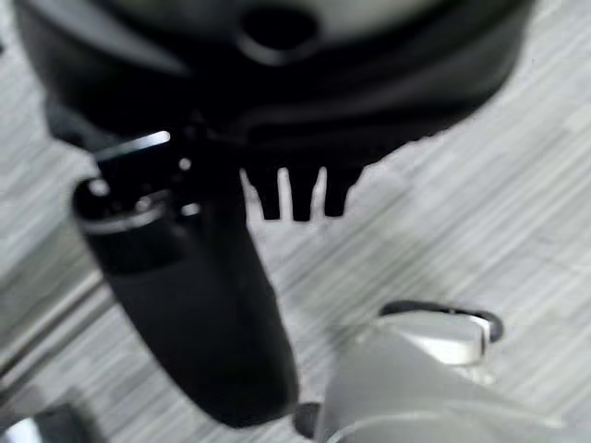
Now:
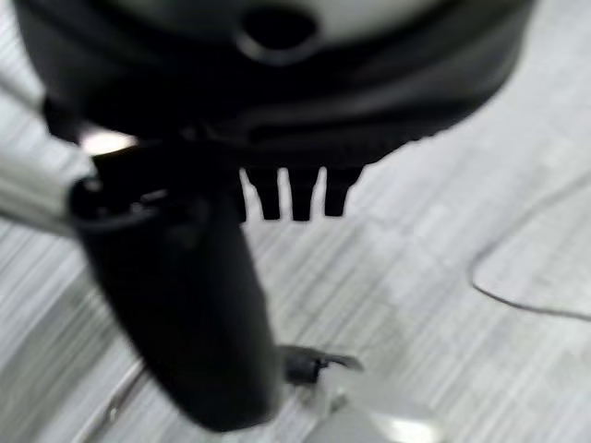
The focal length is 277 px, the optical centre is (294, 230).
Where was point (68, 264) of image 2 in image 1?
hidden
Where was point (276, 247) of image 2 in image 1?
hidden
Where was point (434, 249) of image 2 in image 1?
[436, 193]
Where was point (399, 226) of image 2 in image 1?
[406, 167]
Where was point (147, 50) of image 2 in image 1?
on the gripper
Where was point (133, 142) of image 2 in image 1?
on the gripper
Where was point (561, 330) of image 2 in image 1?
[551, 290]
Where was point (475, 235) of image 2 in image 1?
[480, 186]
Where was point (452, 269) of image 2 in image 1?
[449, 214]
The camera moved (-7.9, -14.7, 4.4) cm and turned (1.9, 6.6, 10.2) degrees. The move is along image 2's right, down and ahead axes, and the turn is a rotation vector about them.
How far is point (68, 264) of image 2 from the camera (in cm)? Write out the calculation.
Match in image 1: hidden, so can't triangulate
Depth by eye ≈ 72.1 cm
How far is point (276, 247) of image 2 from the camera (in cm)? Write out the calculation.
Match in image 1: hidden, so can't triangulate
Depth by eye ≈ 62.7 cm
